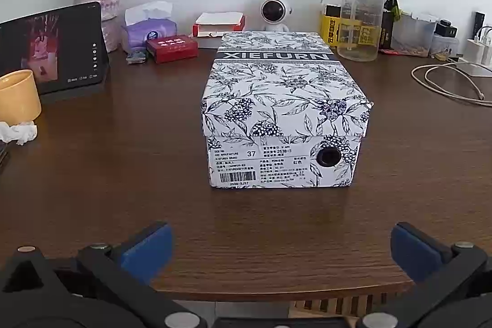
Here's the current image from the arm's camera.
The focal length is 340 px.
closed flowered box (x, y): <284, 109>
